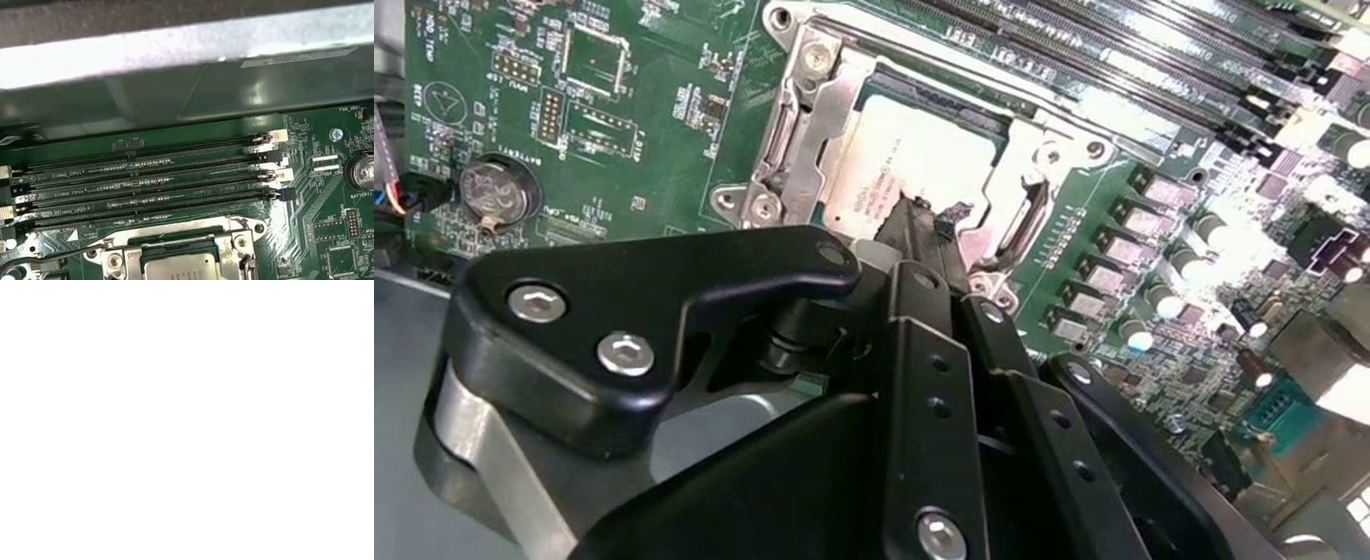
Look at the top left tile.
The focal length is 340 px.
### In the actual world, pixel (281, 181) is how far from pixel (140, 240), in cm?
That's roughly 8.2 centimeters.

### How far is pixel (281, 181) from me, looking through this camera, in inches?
7.1 inches, roughly.

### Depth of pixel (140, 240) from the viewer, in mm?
Close to 184 millimeters.

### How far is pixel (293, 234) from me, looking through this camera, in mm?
That's 195 millimeters.

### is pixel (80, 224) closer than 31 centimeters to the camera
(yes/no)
yes

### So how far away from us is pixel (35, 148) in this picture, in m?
That's 0.183 meters.

